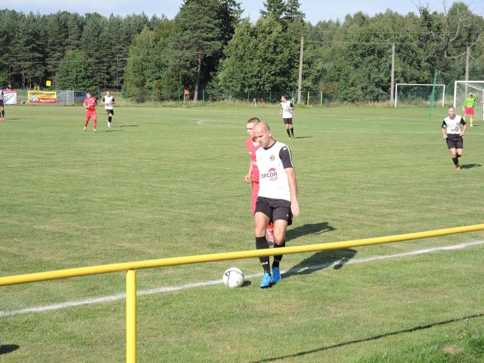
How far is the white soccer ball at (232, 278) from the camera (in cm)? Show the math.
Endpoints: (222, 277), (244, 277)
Physical span ≈ 24.0 cm
Span in the image = 244 - 222 = 22 px
Focal length ≈ 620 px
Depth = focal length * physical span / span in the image = 620 * 24.0 / 22 = 676.4 cm
